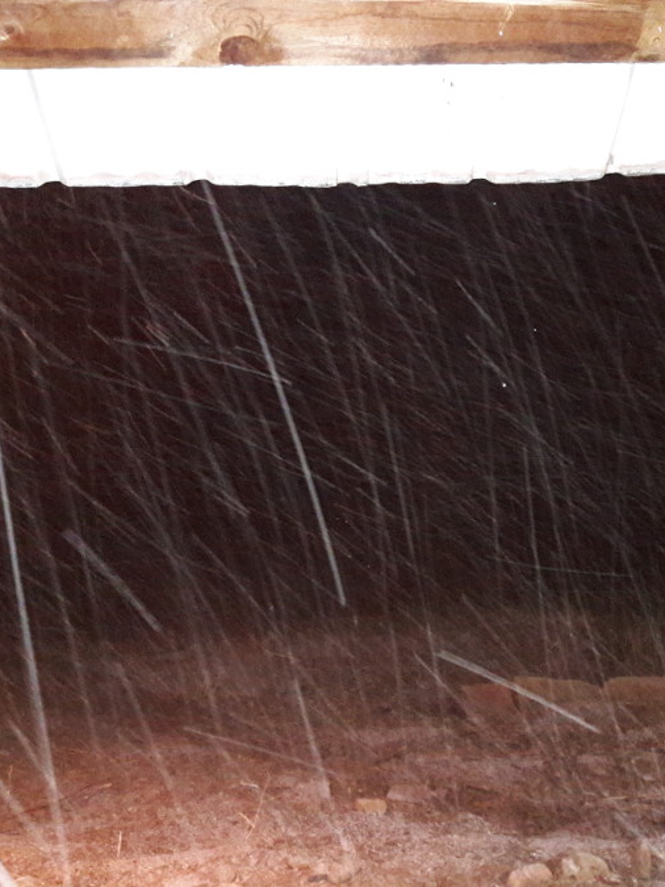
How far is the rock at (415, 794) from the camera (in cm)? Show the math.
Opposite edges: (386, 795), (439, 795)
Physical span ≈ 25.4 cm
Apparent span = 439 − 386 = 53 px
Focal length ≈ 960 px
Depth = focal length × physical span / apparent span = 960 × 25.4 / 53 = 460.1 cm
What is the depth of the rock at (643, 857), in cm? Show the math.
Opposite edges: (643, 840), (643, 880)
Physical span ≈ 15.8 cm
Apparent span = 880 − 840 = 40 px
Depth = focal length × physical span / apparent span = 960 × 15.8 / 40 = 379.2 cm
